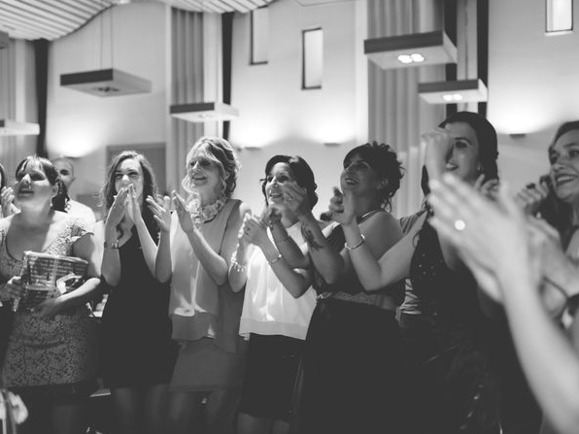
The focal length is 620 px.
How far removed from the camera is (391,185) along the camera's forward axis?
2.47 meters

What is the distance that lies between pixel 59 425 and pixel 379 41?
11.4 ft

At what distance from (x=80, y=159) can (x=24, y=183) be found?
729 cm

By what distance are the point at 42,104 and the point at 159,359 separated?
27.6 feet

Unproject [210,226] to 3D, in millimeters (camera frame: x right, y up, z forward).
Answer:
(-351, -43, 2735)

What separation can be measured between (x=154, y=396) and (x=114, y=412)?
0.66 feet

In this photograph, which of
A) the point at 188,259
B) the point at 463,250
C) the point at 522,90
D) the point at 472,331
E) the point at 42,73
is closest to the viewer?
the point at 463,250

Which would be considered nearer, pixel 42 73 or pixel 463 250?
pixel 463 250

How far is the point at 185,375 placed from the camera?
2.58m

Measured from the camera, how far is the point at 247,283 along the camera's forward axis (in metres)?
2.60

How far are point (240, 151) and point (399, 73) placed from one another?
2539 mm

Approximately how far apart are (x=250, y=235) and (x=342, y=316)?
494 millimetres

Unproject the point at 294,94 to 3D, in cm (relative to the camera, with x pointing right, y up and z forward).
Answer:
(7, 166, 836)

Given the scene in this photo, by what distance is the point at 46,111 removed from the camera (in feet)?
32.8

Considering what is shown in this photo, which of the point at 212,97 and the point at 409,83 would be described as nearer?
the point at 409,83

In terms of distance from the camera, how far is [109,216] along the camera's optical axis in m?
2.71

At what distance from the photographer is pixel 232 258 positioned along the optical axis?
259 cm

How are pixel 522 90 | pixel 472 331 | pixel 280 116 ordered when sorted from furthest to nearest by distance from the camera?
pixel 280 116 > pixel 522 90 > pixel 472 331

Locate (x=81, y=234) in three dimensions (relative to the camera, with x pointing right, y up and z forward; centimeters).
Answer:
(-93, -8, 275)

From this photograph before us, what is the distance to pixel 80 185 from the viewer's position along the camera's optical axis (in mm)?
9522

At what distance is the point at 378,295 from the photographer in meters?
2.17

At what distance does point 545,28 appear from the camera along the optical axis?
22.7ft
